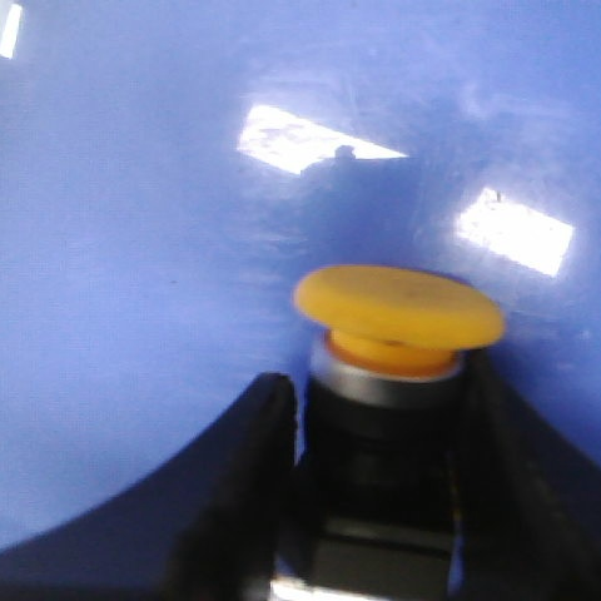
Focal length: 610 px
The round yellow cap located at column 402, row 322 lies at roughly 113 millimetres from the camera.
